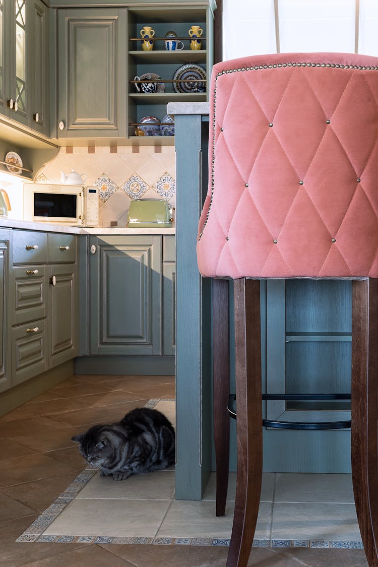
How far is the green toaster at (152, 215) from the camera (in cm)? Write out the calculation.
Edges: (127, 213), (172, 213)
Actual size ≈ 30.0 cm
Size in pixels = 172 - 127 = 45 px
Focal length ≈ 600 px
Distance = focal length · actual size / size in pixels = 600 · 30.0 / 45 = 400.0 cm
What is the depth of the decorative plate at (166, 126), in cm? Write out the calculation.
Edges: (166, 114), (166, 136)
Actual size ≈ 15.3 cm
Size in pixels = 136 - 114 = 22 px
Distance = focal length · actual size / size in pixels = 600 · 15.3 / 22 = 417.3 cm
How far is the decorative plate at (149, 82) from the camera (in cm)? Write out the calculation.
Edges: (134, 83), (164, 83)
Actual size ≈ 21.5 cm
Size in pixels = 164 - 134 = 30 px
Distance = focal length · actual size / size in pixels = 600 · 21.5 / 30 = 430.0 cm
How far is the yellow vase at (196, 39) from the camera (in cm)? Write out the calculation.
Edges: (195, 25), (195, 50)
Actual size ≈ 17.4 cm
Size in pixels = 50 - 25 = 25 px
Distance = focal length · actual size / size in pixels = 600 · 17.4 / 25 = 417.6 cm
